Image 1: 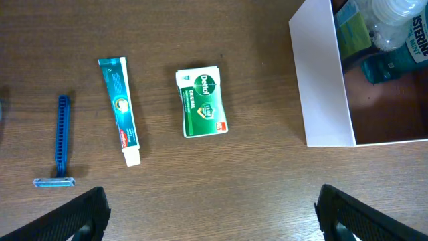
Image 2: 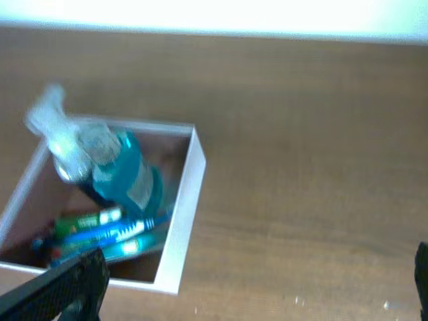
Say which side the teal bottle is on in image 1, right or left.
Right
